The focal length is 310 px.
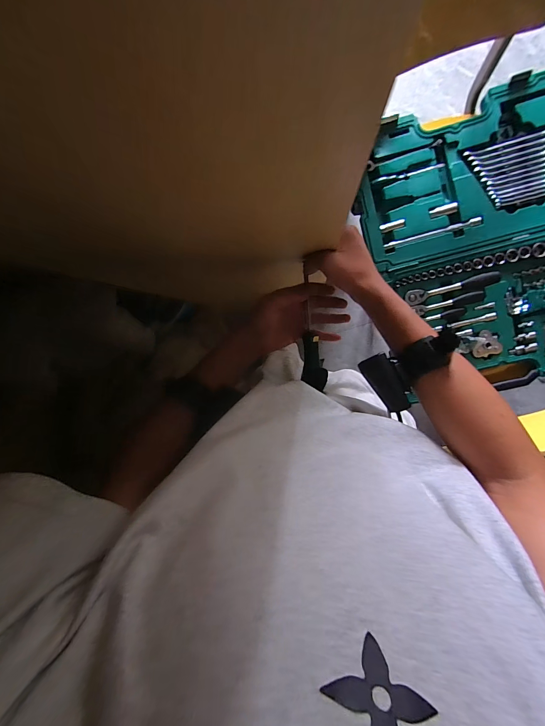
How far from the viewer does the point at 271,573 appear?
0.549 ft

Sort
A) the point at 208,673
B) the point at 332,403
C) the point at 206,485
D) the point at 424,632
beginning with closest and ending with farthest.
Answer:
the point at 208,673 < the point at 424,632 < the point at 206,485 < the point at 332,403

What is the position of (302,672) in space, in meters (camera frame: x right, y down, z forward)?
(0.013, 0.132, 0.134)

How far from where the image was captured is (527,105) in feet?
2.590

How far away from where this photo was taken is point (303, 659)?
137 millimetres

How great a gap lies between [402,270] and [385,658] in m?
0.862

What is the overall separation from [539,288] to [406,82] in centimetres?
92.6

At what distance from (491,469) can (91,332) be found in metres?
0.949

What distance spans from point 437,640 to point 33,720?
175mm

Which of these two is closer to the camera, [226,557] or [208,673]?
[208,673]

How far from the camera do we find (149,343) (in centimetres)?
98.2

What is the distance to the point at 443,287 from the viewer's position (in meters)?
0.839

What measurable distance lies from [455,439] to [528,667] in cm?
20.0

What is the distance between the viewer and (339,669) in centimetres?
13.6

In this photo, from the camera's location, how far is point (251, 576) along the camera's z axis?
0.164 metres

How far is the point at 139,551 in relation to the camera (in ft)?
0.569

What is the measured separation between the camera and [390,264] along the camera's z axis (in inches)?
33.56

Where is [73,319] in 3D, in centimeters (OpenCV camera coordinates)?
(-53.2, -11.8, 84.0)

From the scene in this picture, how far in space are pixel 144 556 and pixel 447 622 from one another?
164 mm

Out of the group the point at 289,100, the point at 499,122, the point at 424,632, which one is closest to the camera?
the point at 424,632

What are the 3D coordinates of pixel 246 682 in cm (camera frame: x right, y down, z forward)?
(-1.1, 13.0, 12.8)

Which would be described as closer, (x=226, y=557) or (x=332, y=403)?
(x=226, y=557)

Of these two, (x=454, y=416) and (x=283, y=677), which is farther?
(x=454, y=416)
